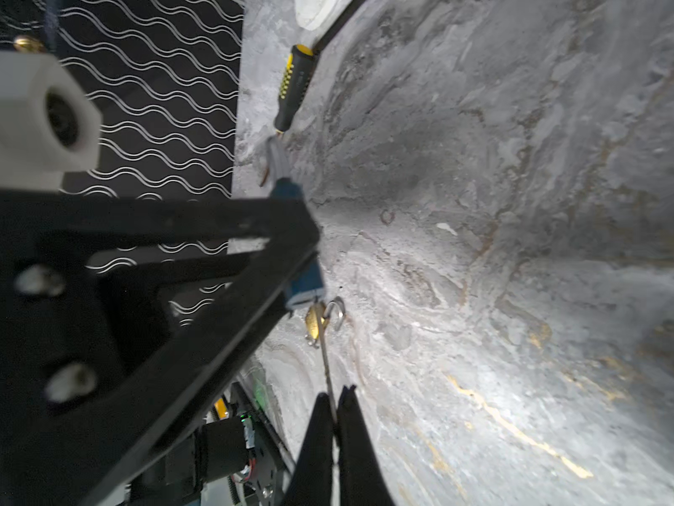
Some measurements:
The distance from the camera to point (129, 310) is 10.9 centimetres.
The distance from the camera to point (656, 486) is 9.8 centimetres.
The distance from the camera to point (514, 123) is 13.7 centimetres.
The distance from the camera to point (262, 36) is 46.2 centimetres.
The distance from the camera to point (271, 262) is 7.8 centimetres.
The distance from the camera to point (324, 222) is 28.1 centimetres.
